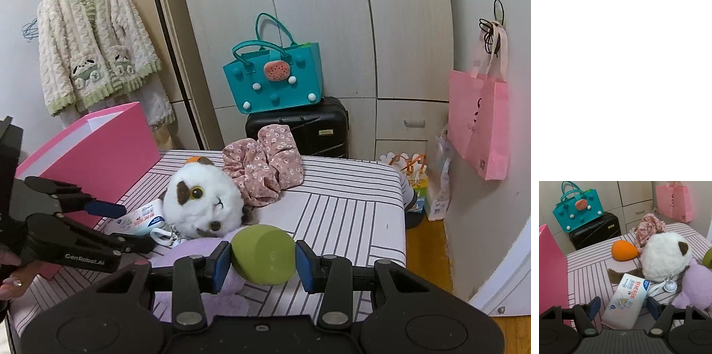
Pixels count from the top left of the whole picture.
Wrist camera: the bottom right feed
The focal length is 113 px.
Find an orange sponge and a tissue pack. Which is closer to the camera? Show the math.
Orange sponge: pixel (624, 250), depth ≈ 20.6 cm
Tissue pack: pixel (628, 298), depth ≈ 14.8 cm
Compare the depths: 14.8 < 20.6
Closer to the camera: tissue pack
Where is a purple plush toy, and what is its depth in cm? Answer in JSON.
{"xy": [703, 289], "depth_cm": 12.4}
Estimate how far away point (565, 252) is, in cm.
89.9
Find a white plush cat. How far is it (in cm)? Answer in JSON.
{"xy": [665, 257], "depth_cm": 13.9}
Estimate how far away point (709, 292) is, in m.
0.119
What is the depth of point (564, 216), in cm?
56.7
